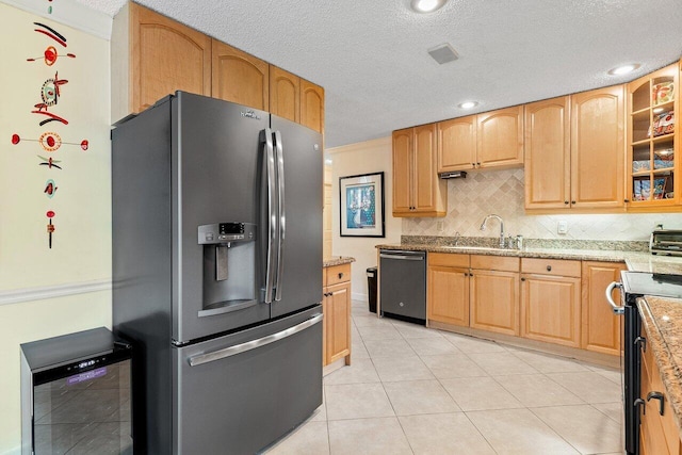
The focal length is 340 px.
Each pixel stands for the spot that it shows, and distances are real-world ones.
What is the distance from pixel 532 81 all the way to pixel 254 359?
3.00m

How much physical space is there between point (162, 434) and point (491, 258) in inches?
120

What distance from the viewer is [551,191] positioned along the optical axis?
3.24 metres

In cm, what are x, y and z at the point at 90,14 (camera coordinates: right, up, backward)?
(-138, 117, -184)

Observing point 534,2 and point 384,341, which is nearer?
point 534,2

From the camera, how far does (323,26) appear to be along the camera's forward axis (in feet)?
6.56

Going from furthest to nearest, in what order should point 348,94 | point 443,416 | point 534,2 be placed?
point 348,94 → point 443,416 → point 534,2

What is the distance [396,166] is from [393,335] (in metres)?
2.07

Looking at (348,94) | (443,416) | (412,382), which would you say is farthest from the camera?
(348,94)

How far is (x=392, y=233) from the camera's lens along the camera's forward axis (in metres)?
4.83

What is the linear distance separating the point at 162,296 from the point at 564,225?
3.67 m

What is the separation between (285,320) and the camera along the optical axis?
1821 mm

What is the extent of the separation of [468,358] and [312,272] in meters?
1.89

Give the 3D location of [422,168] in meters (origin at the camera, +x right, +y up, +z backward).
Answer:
(1.00, 0.72, -4.10)

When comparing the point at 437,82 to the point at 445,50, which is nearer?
the point at 445,50

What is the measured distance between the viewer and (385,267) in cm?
417

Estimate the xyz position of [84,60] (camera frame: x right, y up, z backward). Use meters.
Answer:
(-1.43, 0.93, -1.87)

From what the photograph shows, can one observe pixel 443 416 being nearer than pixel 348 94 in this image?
Yes

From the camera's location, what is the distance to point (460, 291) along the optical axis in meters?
3.60

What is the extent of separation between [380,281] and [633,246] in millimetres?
2524

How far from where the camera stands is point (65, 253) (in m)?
1.80

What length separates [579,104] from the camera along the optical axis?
10.1ft

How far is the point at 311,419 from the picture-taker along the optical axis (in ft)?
6.84
